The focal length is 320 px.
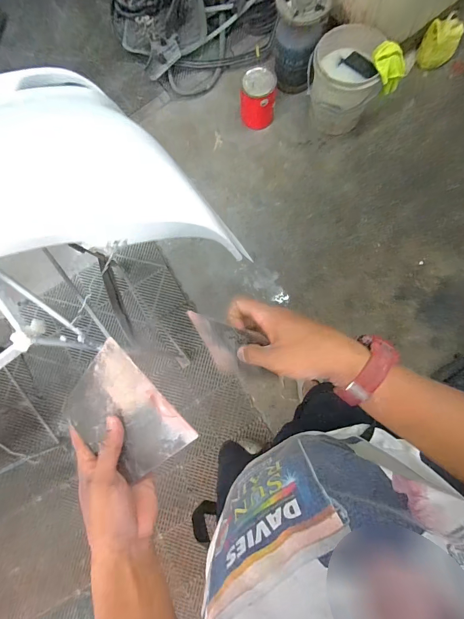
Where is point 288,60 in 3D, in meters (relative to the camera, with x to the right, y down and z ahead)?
(0.245, -1.072, 1.380)

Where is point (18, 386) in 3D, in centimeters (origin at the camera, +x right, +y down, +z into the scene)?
(-95.7, 34.3, 143.1)

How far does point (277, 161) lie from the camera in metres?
1.555

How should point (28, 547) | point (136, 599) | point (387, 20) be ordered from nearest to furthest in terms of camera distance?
point (136, 599) → point (387, 20) → point (28, 547)

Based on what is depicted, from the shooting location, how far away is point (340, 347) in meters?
0.316

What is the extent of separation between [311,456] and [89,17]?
2172 millimetres

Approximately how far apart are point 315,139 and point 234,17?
27.14 inches

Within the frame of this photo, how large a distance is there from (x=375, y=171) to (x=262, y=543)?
154.1cm

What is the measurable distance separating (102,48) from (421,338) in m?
2.012

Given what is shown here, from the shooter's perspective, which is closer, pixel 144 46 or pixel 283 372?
pixel 283 372

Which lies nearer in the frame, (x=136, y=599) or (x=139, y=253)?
(x=136, y=599)

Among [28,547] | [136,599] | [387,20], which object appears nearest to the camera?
[136,599]

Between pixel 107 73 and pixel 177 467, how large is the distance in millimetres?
1837

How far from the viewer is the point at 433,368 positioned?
1.341 m

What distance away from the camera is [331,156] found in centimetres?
152.9

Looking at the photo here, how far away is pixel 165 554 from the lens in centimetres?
125.4

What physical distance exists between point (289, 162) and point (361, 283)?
680 mm

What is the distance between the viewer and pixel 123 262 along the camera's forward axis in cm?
141.6

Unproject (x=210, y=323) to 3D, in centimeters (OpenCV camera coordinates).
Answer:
(-2.6, 1.7, 38.4)

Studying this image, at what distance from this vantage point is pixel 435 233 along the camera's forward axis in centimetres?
136.2

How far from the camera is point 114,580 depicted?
30.3 cm

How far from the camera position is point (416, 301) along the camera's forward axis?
1.369 m

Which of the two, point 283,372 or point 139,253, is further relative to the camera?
point 139,253
